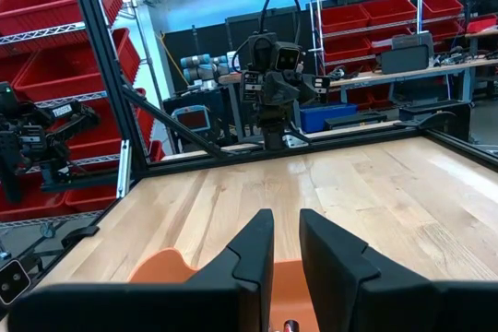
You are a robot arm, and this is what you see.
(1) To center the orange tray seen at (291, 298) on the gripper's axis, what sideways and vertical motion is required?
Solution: 2.3 cm to the right, then 17.2 cm down
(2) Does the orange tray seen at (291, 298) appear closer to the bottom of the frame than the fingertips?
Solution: yes
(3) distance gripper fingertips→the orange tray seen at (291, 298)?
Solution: 22.2 cm
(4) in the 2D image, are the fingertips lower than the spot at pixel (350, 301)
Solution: no
